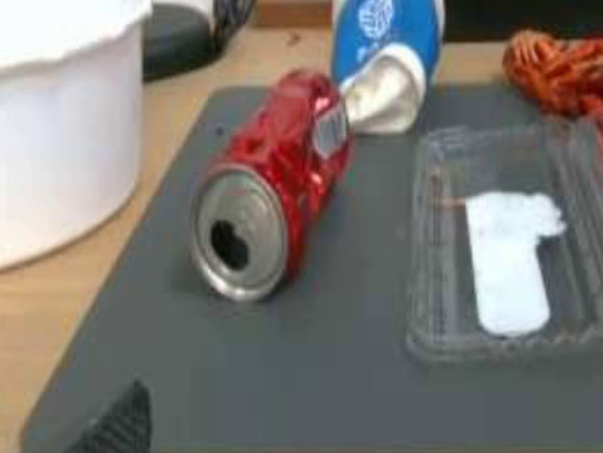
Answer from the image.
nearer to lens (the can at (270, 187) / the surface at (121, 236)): The can at (270, 187)
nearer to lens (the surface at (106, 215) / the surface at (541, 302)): The surface at (541, 302)
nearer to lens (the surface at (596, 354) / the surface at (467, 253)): The surface at (596, 354)
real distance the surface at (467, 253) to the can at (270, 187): 11.3 cm
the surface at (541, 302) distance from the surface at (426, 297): 5.6 cm
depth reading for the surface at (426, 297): 36.2 cm
